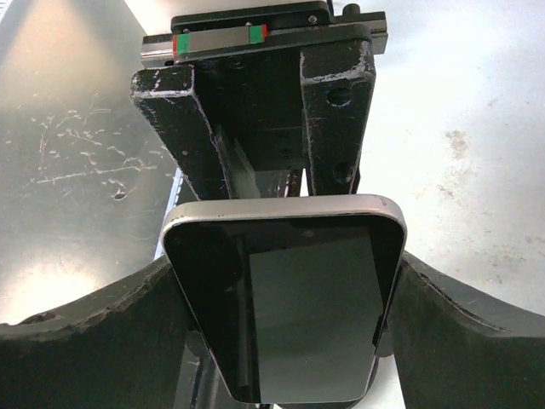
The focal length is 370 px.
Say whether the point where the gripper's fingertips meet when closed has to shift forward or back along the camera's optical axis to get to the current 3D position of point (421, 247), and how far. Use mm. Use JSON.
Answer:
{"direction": "forward", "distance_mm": 204}

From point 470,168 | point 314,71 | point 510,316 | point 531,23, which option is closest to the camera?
point 510,316

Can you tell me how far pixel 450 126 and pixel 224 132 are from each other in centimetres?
34.6

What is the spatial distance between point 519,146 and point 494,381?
40.0cm

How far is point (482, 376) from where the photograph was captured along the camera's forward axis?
0.213 ft

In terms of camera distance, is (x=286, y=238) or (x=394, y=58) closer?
(x=286, y=238)

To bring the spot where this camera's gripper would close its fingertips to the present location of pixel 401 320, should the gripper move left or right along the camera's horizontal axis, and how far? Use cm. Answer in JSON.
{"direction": "right", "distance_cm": 3.5}

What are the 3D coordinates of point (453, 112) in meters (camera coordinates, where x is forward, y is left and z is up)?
(0.405, -0.205, 0.104)

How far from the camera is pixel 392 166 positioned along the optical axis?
390mm

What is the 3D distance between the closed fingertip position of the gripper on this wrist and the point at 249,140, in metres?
0.050

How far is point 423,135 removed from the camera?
0.399 metres

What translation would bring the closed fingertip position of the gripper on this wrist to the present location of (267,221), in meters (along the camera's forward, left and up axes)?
(-0.049, 0.007, 0.013)

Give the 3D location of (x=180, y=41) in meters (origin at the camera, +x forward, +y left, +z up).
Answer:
(0.114, 0.028, 0.050)

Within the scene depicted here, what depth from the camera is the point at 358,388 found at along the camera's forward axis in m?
0.160

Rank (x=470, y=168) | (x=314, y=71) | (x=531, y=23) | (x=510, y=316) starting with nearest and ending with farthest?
(x=510, y=316)
(x=314, y=71)
(x=470, y=168)
(x=531, y=23)

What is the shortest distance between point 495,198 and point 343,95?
12.82 inches

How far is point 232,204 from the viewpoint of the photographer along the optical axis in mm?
103

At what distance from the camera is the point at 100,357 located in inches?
2.94

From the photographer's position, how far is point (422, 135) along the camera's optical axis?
1.309 feet

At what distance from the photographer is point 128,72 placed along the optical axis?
0.489 meters

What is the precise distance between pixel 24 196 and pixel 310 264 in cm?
44.3

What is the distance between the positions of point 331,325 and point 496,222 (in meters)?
0.300

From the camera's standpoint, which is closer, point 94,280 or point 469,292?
point 469,292

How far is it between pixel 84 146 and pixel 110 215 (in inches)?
4.10

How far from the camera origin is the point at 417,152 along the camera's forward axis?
393 mm

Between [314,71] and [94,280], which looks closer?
[314,71]

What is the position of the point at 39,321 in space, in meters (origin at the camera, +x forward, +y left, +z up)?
(0.076, 0.047, -0.024)
